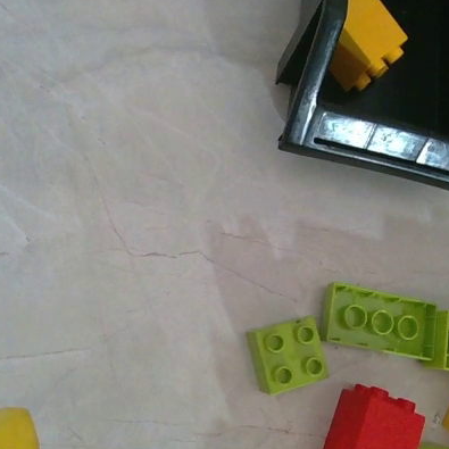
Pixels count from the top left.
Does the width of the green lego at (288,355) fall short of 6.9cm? Yes.
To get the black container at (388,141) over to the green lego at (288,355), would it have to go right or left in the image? left
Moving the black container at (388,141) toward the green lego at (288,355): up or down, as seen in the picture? down
